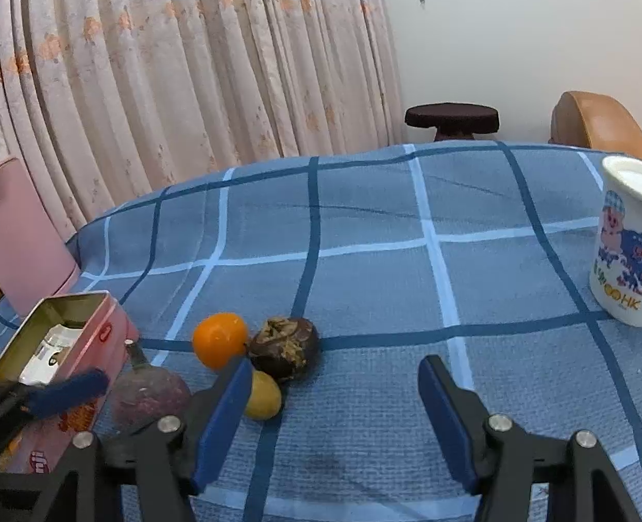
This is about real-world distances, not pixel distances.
The distance separating pixel (x=205, y=62) and pixel (x=142, y=83) is roughly 0.284 metres.
From the lens, pixel (x=198, y=95) is about 1.088 metres away.
Pixel (x=301, y=19) is farther from the camera than pixel (x=233, y=295) by 1.061 metres.
Between pixel (x=205, y=62) and pixel (x=176, y=284), the one lying at greater depth is pixel (x=205, y=62).
The camera is separated from pixel (x=204, y=295) by 0.264 metres.
Pixel (x=142, y=83) sits 0.887 metres from the camera.
